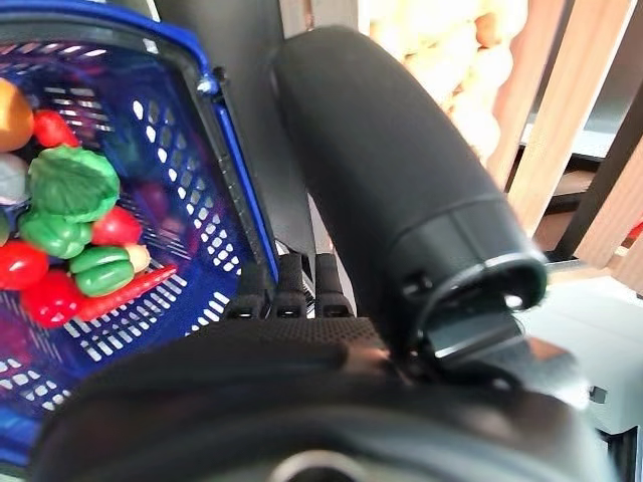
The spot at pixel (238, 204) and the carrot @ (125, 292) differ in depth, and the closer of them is the spot at pixel (238, 204).
